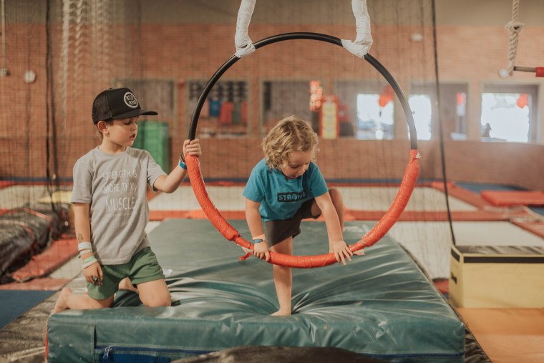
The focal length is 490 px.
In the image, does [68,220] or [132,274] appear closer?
[132,274]

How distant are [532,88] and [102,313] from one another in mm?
9998

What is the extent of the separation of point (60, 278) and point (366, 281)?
2.01 meters

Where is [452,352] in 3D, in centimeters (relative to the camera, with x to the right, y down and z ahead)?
(63, 60, 172)

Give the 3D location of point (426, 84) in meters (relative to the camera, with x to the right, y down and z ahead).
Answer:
(2.81, -1.76, 8.95)

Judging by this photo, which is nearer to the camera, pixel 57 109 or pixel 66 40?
pixel 66 40

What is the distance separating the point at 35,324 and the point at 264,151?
1286 mm

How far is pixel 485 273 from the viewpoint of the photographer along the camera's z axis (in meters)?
2.53

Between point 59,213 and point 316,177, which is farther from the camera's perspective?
point 59,213

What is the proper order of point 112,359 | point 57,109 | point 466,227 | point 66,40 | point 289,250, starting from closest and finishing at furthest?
1. point 112,359
2. point 289,250
3. point 66,40
4. point 466,227
5. point 57,109

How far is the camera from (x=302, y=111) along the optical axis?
9.30 m

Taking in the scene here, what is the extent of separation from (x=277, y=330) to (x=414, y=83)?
814 centimetres

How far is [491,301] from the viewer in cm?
253

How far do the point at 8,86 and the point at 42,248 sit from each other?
6.23 meters

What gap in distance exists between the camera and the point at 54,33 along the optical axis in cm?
812

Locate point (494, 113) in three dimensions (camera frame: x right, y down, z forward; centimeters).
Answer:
(462, -141, 1017)

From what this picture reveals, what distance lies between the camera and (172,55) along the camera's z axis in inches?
352

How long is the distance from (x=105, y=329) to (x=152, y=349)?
177 mm

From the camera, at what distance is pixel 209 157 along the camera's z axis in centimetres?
834

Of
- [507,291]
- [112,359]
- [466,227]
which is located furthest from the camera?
[466,227]

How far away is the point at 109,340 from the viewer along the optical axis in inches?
67.9

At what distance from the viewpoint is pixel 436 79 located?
10.8ft

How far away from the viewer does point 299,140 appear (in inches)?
69.0
